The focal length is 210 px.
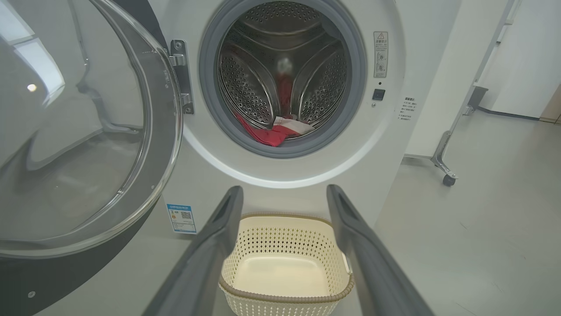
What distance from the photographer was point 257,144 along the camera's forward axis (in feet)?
1.758

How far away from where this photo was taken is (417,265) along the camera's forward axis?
78.7 cm

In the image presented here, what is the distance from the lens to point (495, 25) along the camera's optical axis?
86.3cm

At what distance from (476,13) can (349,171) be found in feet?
3.233

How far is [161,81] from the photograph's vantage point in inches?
11.96

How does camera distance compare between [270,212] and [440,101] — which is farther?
[440,101]

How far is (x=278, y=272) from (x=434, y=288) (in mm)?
570

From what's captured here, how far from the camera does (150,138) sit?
34.1 cm

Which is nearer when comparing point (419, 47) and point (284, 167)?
point (419, 47)

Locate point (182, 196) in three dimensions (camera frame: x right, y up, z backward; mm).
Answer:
(-273, -76, -589)

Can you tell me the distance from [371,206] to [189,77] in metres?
0.561

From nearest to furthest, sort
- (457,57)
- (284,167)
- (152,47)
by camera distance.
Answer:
(152,47) → (284,167) → (457,57)

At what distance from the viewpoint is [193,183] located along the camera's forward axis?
1.873 feet

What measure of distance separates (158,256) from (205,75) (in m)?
0.451

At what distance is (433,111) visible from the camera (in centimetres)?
110.9

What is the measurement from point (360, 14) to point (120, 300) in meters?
0.738

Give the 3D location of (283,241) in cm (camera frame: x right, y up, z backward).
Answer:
(0.6, -21.2, -62.5)

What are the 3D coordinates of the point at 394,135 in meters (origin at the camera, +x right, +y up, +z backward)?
(0.262, 0.077, -0.491)

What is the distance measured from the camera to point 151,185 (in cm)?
32.0

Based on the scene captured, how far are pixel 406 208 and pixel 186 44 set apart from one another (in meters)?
1.127

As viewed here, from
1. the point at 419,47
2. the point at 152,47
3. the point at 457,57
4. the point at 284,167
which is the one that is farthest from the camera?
the point at 457,57

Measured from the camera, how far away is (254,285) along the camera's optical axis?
53.9cm

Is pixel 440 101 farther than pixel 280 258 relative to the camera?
Yes
